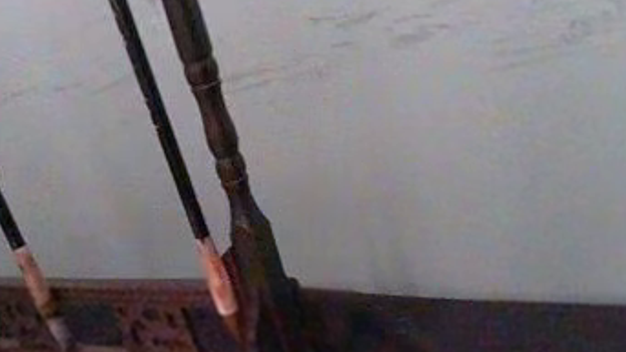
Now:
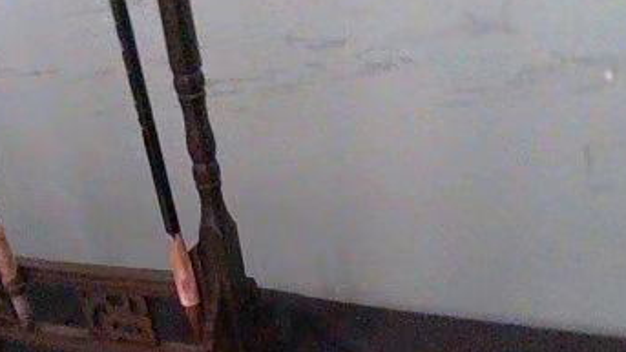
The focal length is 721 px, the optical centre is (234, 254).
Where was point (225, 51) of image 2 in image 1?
[247, 41]
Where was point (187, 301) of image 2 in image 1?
[224, 310]
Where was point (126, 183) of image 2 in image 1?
[161, 192]
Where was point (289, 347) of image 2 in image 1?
[344, 350]
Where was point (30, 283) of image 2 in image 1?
[64, 304]
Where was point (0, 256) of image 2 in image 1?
[31, 279]
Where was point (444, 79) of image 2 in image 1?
[486, 41]
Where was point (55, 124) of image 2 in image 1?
[84, 139]
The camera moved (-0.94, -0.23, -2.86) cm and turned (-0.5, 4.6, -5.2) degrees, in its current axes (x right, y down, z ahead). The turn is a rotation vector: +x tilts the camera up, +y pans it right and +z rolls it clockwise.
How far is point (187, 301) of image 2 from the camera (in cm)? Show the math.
Same point in image 1: (224, 310)
Lens distortion: small
With the camera's turn undone = (224, 310) rotated by (0.5, -4.6, 5.2) degrees = (161, 300)
Disparity in x = 161 − 187 = -26 px
Pixels from centre = 161 − 234 = -73 px
Depth = (focal length × move right − pixels from centre × move ahead) ÷ disparity = (721 × (-0.94) − (-73) × (-2.86)) ÷ (-26) = (-677.74 − 208.78) ÷ (-26) = -886.52 ÷ (-26) = 34.1 cm
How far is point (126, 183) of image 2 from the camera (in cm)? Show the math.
Same point in image 1: (161, 192)
Lens distortion: small
With the camera's turn undone = (161, 192) rotated by (0.5, -4.6, 5.2) degrees = (108, 176)
Disparity in x = 108 − 126 = -18 px
Pixels from centre = 108 − 234 = -126 px
Depth = (focal length × move right − pixels from centre × move ahead) ÷ disparity = (721 × (-0.94) − (-126) × (-2.86)) ÷ (-18) = (-677.74 − 360.36) ÷ (-18) = -1038.1 ÷ (-18) = 57.7 cm
